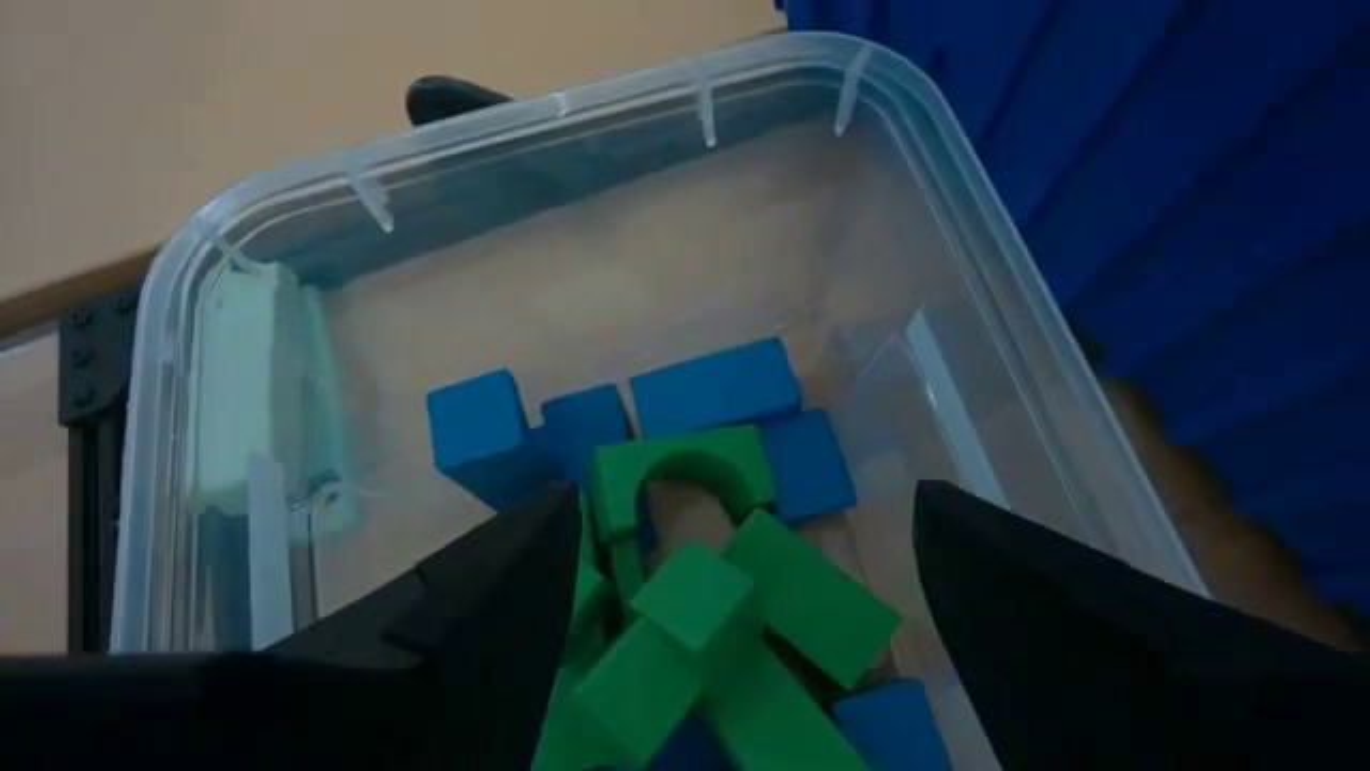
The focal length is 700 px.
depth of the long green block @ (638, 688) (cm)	20.2
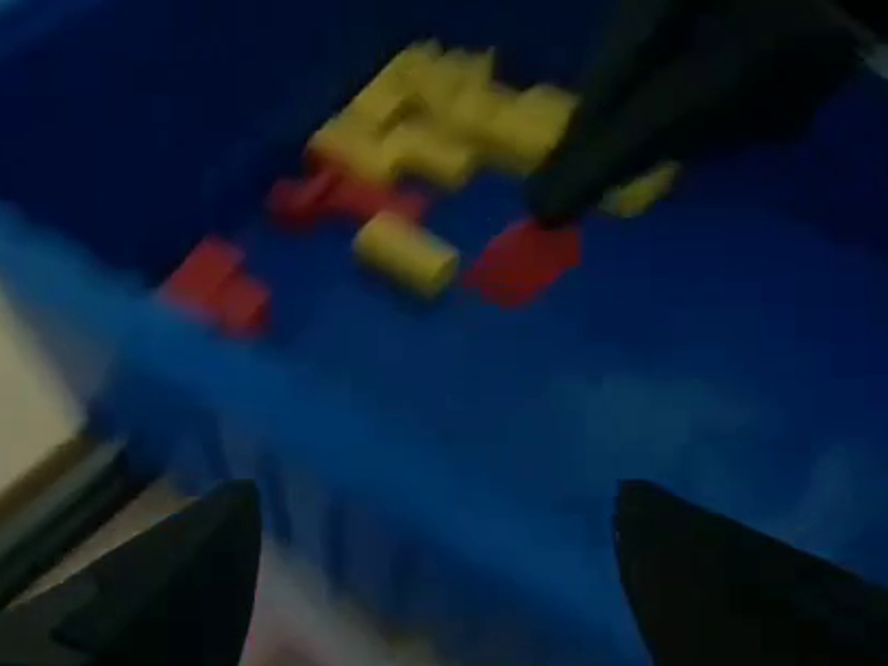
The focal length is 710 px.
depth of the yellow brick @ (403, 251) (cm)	45.6
